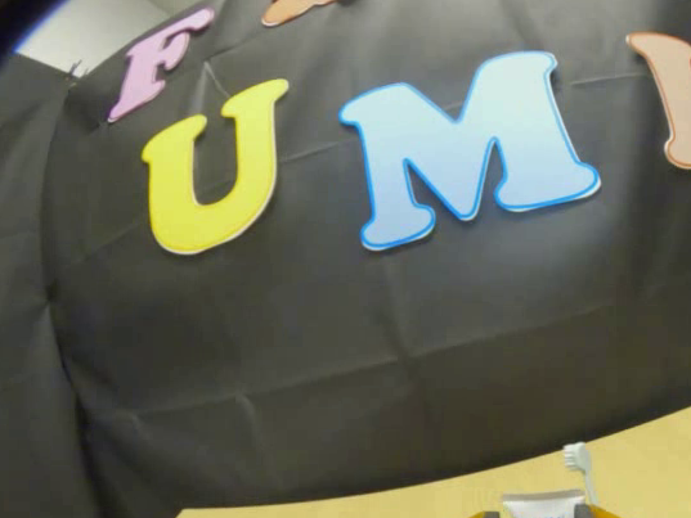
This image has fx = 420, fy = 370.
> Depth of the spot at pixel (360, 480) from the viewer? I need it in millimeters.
About 617 mm
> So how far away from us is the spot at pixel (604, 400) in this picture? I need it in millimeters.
About 521 mm
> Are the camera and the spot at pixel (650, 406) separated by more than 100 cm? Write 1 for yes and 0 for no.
0
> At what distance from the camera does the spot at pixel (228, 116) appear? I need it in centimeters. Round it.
About 76 cm
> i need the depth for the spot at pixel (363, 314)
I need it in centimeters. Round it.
About 65 cm
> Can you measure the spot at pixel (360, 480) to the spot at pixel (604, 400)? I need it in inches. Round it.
About 18 in
